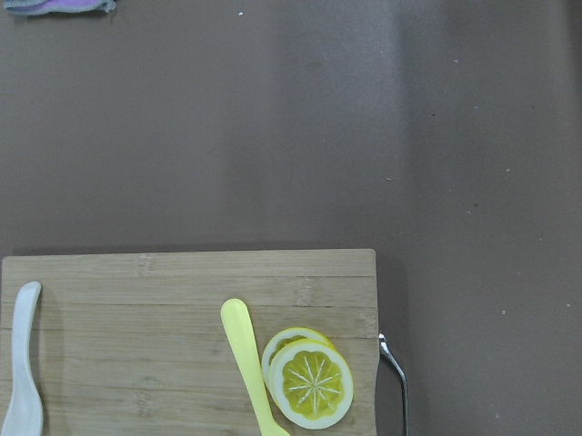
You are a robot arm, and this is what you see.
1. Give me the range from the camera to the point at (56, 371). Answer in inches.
It's 14.0 inches away.
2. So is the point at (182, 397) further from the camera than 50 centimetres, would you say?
nope
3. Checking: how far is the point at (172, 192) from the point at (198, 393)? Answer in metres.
That's roughly 0.167 metres.
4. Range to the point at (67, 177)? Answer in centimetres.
It's 38.7 centimetres away.
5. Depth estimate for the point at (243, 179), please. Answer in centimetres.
Depth: 35.2 centimetres.
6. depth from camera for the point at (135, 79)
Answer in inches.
I'd say 14.9 inches.
